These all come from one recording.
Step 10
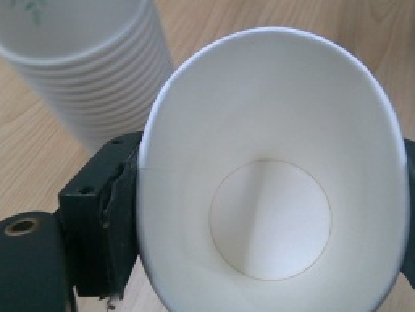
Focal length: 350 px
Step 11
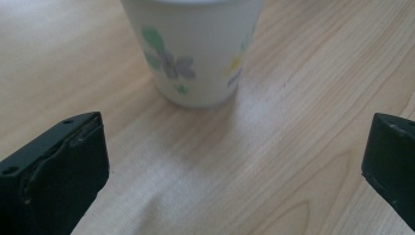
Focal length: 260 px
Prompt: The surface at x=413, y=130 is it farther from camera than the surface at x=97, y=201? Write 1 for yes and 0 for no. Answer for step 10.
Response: 1

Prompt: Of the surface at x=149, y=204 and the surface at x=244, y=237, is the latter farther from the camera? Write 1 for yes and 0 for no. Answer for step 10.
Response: 1

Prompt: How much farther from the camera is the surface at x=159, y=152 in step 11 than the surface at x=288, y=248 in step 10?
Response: 1.4 in

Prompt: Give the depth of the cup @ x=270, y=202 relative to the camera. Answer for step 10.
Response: about 4.5 in

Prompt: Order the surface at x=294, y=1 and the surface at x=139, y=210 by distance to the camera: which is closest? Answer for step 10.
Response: the surface at x=139, y=210

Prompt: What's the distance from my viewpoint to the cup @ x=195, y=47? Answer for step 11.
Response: about 4.3 in

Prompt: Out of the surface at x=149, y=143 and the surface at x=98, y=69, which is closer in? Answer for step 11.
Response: the surface at x=149, y=143

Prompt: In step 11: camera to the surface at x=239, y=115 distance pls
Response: about 6.1 in

